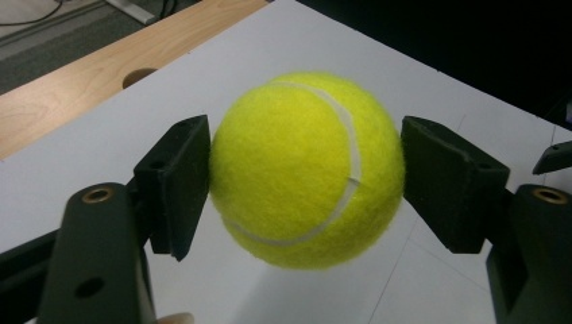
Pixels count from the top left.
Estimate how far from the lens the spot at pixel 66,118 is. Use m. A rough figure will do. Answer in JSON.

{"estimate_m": 0.29}

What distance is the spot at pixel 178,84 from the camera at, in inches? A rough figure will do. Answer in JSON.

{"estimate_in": 12}

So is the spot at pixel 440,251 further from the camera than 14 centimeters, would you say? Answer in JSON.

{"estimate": true}

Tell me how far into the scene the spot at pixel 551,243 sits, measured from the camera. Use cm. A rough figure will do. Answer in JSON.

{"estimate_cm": 6}

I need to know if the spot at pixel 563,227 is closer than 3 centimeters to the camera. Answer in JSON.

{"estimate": false}

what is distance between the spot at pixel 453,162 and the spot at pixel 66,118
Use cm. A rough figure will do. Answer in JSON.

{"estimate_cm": 34}

